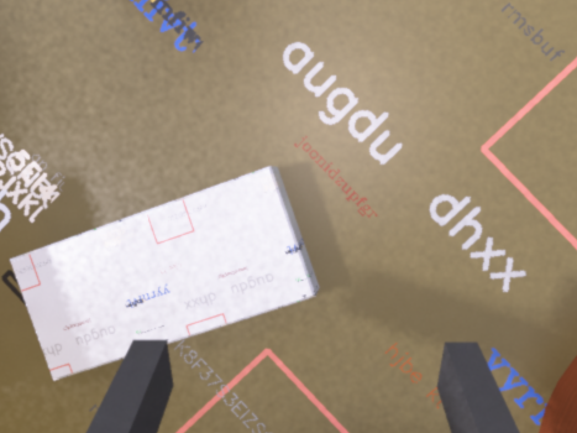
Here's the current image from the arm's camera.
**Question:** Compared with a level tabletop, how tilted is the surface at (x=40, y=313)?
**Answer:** 0 deg

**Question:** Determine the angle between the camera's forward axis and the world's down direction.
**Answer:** 10 deg

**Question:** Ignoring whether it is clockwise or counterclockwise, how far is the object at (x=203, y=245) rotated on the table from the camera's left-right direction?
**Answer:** 19 deg

